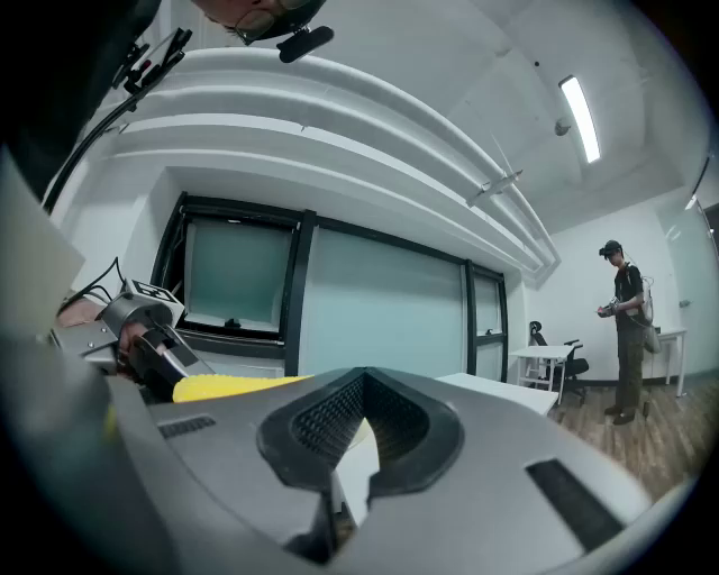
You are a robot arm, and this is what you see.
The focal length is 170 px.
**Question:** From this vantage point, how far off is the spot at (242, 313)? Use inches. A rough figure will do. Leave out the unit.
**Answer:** 35

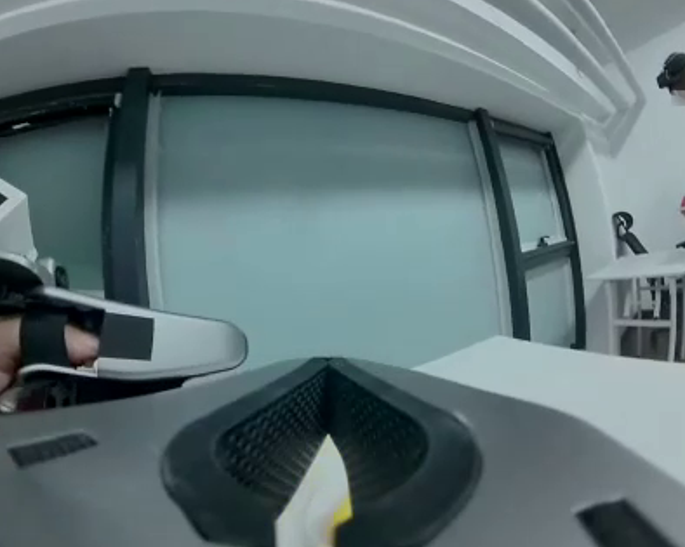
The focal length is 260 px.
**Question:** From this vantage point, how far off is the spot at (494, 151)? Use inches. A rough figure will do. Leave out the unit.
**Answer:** 50

